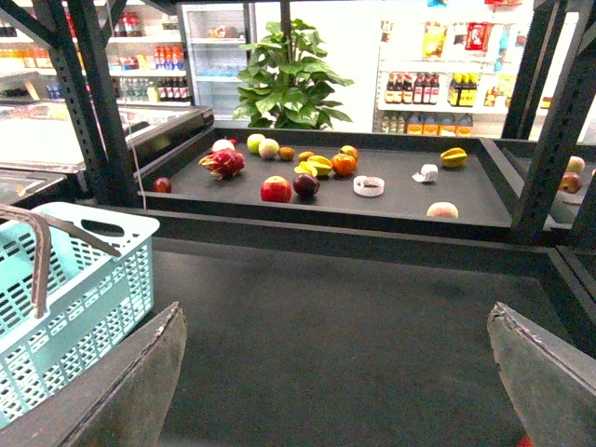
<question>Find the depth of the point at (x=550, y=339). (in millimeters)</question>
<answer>80 millimeters</answer>
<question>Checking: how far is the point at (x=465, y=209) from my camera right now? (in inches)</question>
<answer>42.4 inches</answer>
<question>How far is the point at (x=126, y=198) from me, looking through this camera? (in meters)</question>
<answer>1.022 meters</answer>
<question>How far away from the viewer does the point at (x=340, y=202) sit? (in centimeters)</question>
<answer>111.7 centimeters</answer>
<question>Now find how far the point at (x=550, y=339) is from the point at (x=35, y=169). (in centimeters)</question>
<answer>126.9 centimeters</answer>
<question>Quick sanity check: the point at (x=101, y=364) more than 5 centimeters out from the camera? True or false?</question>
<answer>True</answer>
